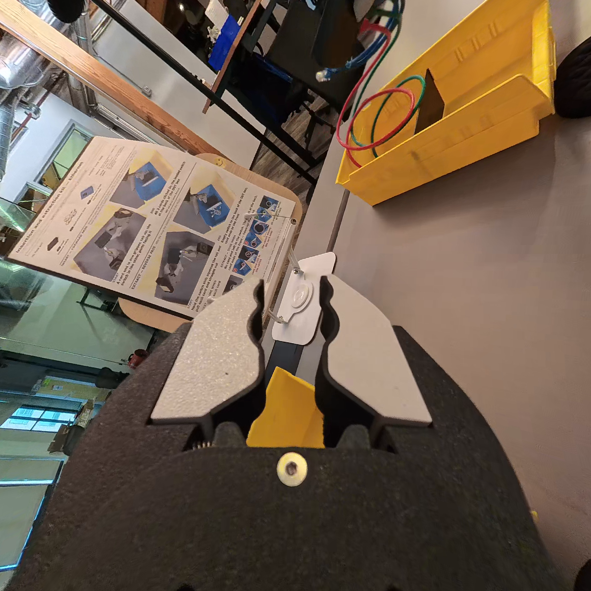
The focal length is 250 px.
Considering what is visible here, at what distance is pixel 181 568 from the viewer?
1.49 inches

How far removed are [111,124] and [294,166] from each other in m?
3.665

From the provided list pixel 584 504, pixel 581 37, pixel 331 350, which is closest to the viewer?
pixel 331 350

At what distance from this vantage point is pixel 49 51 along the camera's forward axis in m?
2.067

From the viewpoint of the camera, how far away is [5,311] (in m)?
4.866

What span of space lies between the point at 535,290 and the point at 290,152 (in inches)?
158.86

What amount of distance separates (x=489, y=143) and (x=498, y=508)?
0.462 meters

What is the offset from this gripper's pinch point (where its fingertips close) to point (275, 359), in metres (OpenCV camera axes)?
(-0.048, 0.160, 0.445)

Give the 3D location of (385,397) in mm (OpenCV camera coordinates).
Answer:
(24, 28, 68)

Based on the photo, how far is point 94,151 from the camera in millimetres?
483

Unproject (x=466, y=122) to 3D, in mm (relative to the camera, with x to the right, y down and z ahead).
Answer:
(228, -230, 330)

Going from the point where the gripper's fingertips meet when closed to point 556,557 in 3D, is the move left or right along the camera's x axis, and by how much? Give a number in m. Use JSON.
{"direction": "right", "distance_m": 0.204}

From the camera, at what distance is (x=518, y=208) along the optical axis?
313mm

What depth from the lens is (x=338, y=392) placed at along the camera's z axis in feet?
0.226

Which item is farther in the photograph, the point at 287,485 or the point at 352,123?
the point at 352,123

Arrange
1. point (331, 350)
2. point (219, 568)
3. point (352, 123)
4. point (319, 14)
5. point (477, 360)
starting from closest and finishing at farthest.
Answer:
1. point (219, 568)
2. point (331, 350)
3. point (477, 360)
4. point (352, 123)
5. point (319, 14)

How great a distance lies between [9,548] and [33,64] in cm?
491.0

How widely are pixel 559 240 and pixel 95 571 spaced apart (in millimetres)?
405

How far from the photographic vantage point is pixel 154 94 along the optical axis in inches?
166.96

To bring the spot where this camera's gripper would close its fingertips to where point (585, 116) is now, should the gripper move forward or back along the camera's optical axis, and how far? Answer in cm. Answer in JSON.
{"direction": "forward", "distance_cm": 15.2}

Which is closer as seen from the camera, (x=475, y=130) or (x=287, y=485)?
(x=287, y=485)

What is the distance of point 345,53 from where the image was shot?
0.326 metres

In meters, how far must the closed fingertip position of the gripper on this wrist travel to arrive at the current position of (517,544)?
0.120

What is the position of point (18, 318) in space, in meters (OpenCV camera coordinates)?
(-5.588, 0.468, 4.994)

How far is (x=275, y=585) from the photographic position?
0.120ft

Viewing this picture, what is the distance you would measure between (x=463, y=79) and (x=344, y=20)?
0.295 m
